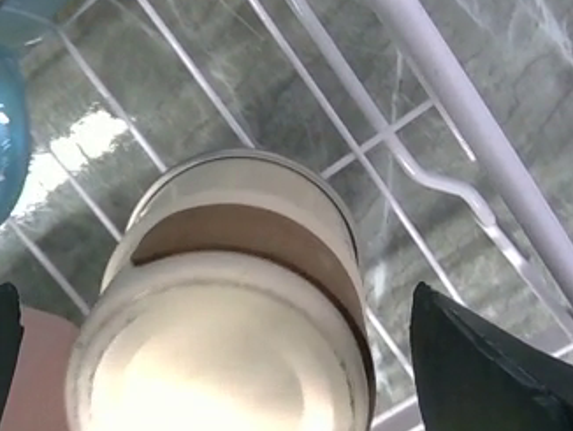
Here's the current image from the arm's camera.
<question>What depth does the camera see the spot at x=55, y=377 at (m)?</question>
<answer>Its depth is about 0.205 metres.</answer>
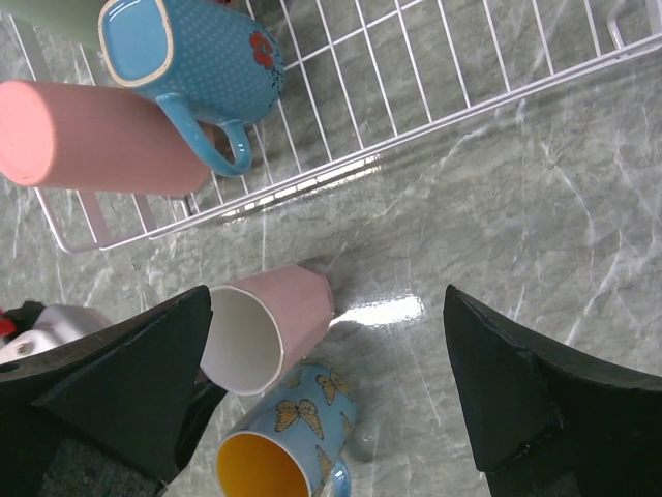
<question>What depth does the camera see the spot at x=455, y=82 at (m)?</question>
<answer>Its depth is about 0.310 metres.</answer>
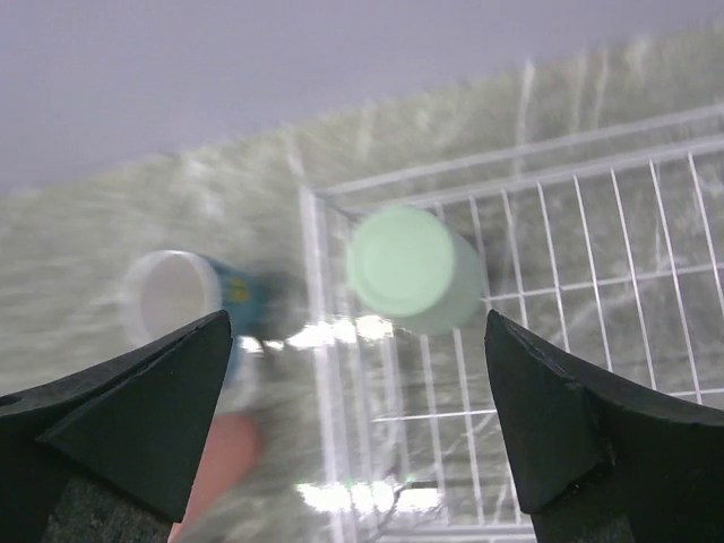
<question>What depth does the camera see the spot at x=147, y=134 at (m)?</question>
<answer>Its depth is about 0.459 metres.</answer>
